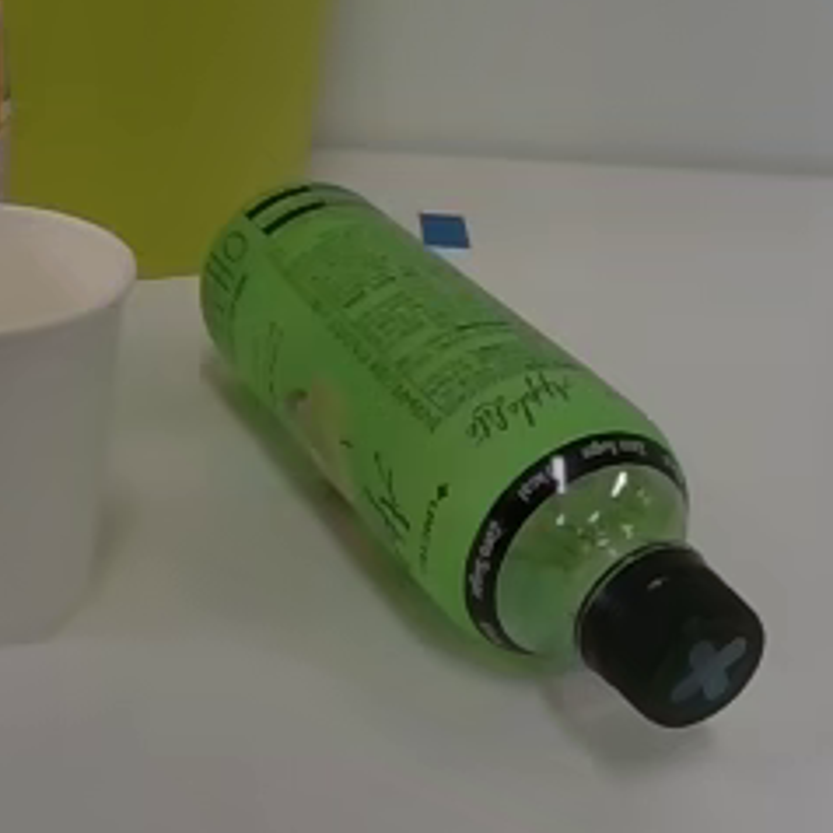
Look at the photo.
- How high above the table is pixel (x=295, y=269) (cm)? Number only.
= 5.7
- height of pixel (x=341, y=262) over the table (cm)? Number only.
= 6.2
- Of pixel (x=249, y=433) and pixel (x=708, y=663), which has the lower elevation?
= pixel (x=249, y=433)
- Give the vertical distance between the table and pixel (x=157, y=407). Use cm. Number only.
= 0.0
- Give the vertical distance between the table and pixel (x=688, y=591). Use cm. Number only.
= 4.6
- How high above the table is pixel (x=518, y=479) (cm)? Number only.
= 5.4
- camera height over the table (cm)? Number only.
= 19.5
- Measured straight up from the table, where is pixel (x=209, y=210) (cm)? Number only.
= 2.4
